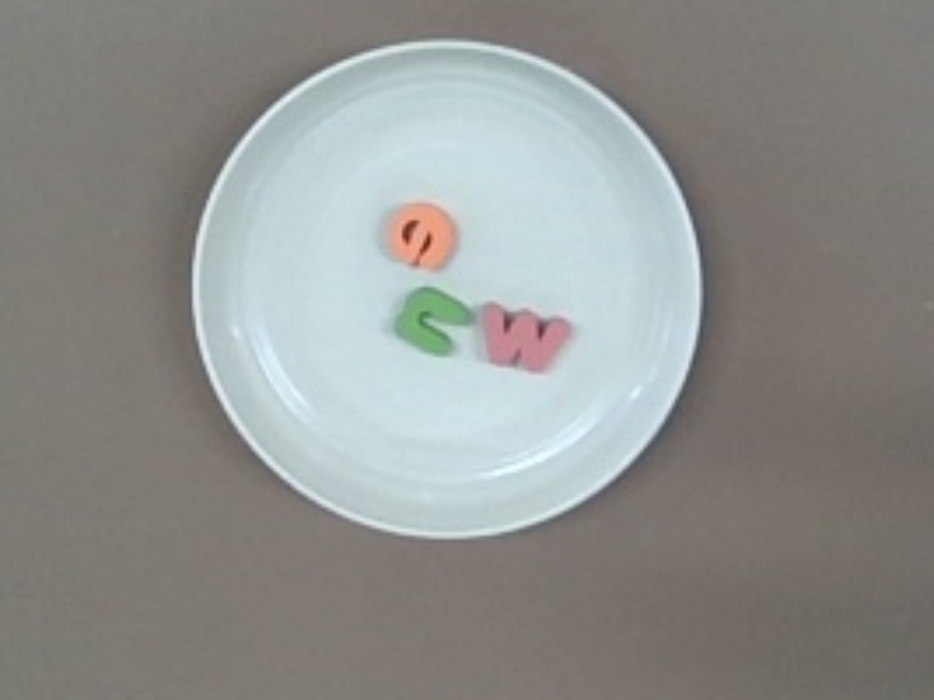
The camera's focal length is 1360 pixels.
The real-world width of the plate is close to 0.199 m.
